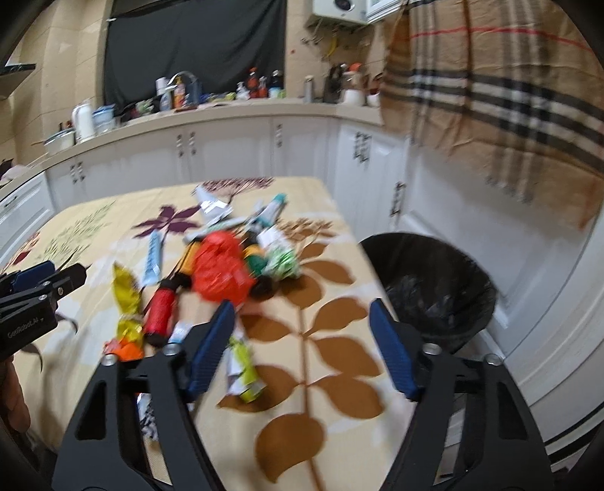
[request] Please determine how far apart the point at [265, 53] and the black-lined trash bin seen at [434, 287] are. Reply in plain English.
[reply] The direct distance between the point at [265, 53] and the black-lined trash bin seen at [434, 287] works out to 176.1 cm.
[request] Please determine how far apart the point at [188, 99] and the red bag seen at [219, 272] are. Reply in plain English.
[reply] The direct distance between the point at [188, 99] and the red bag seen at [219, 272] works out to 167.1 cm.
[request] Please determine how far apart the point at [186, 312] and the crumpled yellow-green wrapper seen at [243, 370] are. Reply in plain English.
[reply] The direct distance between the point at [186, 312] and the crumpled yellow-green wrapper seen at [243, 370] works out to 9.3 cm.
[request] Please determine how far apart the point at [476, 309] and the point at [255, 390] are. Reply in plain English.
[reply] The direct distance between the point at [476, 309] and the point at [255, 390] works out to 38.2 cm.
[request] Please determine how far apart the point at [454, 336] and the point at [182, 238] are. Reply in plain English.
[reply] The direct distance between the point at [454, 336] and the point at [182, 238] works out to 38.3 cm.
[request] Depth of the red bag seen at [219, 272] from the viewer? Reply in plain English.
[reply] The red bag seen at [219, 272] is at a depth of 17.4 cm.
